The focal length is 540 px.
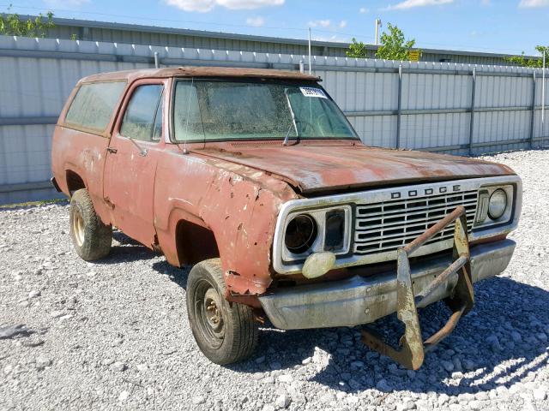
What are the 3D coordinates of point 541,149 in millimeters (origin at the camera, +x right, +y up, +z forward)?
(8985, 1889, 18094)

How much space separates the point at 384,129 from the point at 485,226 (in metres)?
10.8

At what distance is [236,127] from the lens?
4.12 m

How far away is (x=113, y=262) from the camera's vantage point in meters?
5.65

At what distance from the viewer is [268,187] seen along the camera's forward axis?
2.84 m

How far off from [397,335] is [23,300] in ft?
10.2

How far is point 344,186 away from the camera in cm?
290

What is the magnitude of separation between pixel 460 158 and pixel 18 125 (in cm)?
752

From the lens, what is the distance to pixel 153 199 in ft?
12.7

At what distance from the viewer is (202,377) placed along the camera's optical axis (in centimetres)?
331

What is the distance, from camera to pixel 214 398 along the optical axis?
3.08 metres

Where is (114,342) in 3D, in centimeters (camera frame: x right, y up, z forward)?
(-113, -97, 381)

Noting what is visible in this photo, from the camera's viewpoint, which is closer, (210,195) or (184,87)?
(210,195)

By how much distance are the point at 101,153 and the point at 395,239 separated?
2897 millimetres

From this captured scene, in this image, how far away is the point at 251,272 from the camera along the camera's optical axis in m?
2.85

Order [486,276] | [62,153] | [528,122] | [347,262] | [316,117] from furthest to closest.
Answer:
[528,122], [62,153], [316,117], [486,276], [347,262]

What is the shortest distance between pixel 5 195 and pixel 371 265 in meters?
7.74

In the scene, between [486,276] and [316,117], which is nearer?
[486,276]

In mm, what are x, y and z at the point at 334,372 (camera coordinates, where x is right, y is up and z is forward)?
(379, -1046, 3375)

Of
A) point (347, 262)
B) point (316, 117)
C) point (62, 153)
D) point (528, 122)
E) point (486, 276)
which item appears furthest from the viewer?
point (528, 122)

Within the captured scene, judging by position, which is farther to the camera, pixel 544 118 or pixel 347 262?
pixel 544 118

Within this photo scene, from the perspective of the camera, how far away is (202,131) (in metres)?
3.99

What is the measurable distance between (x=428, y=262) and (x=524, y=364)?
0.96 m
